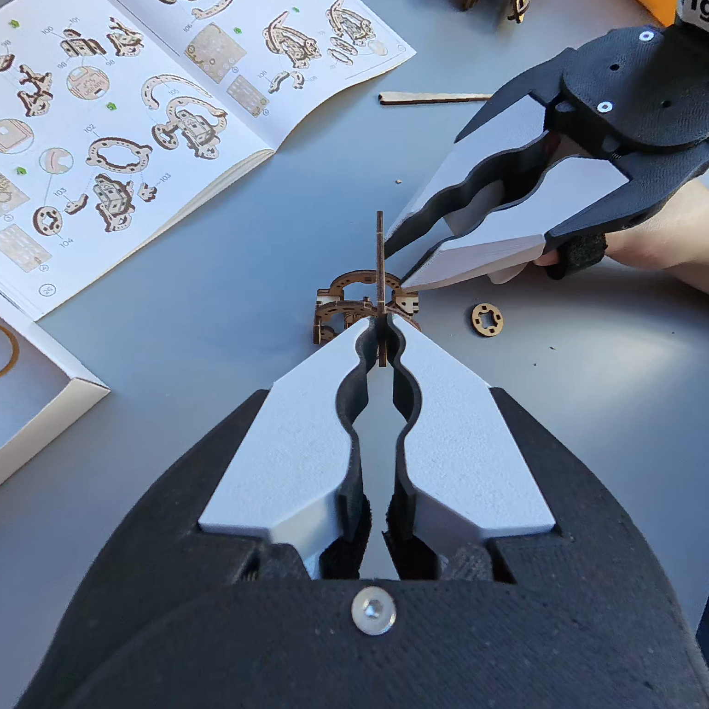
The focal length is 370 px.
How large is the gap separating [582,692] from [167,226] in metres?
0.234

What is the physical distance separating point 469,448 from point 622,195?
136 mm

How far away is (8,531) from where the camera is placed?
0.164 metres

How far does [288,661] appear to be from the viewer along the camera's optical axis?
0.153ft

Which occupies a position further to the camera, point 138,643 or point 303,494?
point 303,494

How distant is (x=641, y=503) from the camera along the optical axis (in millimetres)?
218

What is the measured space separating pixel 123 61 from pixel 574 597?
0.301 m

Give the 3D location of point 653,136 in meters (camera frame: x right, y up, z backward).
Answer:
(0.122, 0.089, -0.141)

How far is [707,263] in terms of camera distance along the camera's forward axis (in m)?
0.209

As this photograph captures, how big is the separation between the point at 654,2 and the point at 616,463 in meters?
0.460

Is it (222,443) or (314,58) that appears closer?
(222,443)

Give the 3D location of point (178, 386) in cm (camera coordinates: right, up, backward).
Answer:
(-8.5, -1.5, -18.9)

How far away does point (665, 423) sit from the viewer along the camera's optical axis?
0.236 m

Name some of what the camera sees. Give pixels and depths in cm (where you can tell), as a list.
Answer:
- grey table (613, 389): 23.5 cm
- wooden stick (431, 98): 26.4 cm
- loose wooden ring (487, 319)
- small ringed wooden sub-assembly (349, 305): 16.7 cm

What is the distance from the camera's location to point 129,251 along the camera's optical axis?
198 mm

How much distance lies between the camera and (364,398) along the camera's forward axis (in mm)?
110

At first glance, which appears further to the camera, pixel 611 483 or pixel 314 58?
pixel 314 58

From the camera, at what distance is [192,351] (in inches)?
7.65
